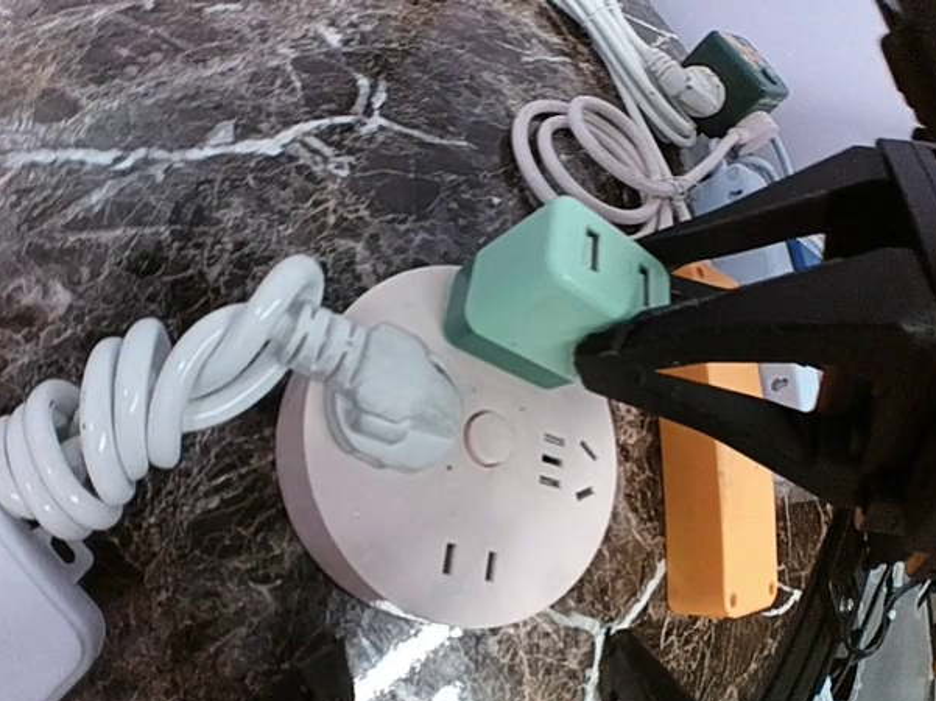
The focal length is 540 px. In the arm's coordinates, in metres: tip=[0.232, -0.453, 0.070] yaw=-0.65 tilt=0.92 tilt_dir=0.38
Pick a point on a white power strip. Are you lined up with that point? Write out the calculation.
White power strip: pixel (42, 622)
Going straight down, the gripper lands at: (368, 624)
Error right in the picture ≈ -0.083 m
Error up in the picture ≈ 0.001 m
Picture right, in the arm's axes = (cos(yaw), sin(yaw)) = (cos(-0.65), sin(-0.65)) = (0.796, -0.605)
Picture up, in the arm's axes = (-sin(yaw), cos(yaw)) = (0.605, 0.796)
Move = error right × picture right + error up × picture up = -0.083 × (0.796, -0.605) + 0.001 × (0.605, 0.796) = (-0.065, 0.051) m
New position = tip + move = (0.232, -0.453) + (-0.065, 0.051) = (0.167, -0.402) m
Distance to move = √((-0.065)² + 0.051²) = 0.083 m
Lined up (within 0.02 m)? 0.083 ≥ 0.02, so no
